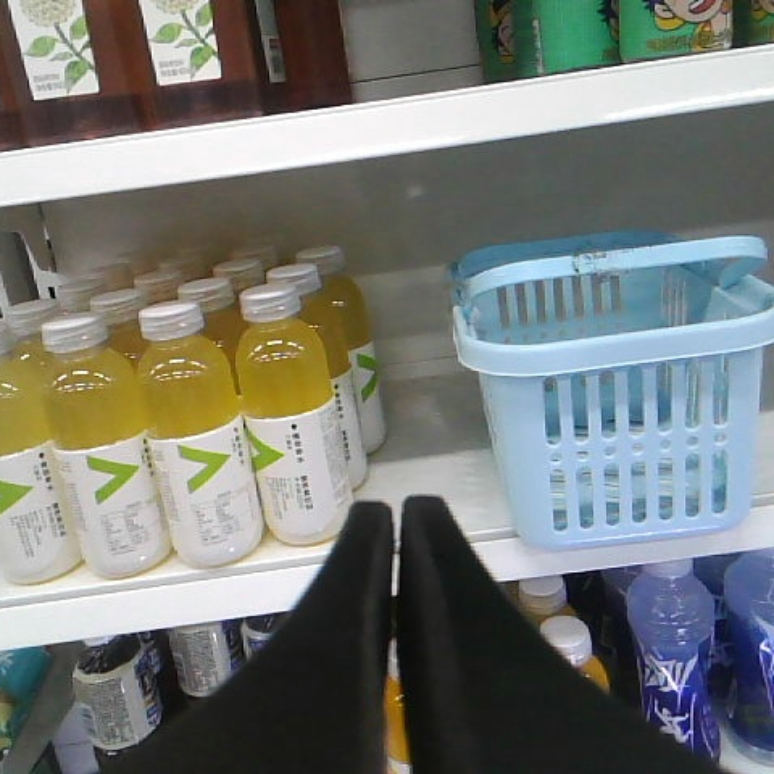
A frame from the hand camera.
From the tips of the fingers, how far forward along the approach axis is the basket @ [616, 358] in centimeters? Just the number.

31.4

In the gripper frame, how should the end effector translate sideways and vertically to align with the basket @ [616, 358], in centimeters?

13.1 to the right and 9.6 down

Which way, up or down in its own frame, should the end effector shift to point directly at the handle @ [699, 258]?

down

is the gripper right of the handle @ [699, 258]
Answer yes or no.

no

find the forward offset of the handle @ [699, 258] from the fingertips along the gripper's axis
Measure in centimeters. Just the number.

33.6

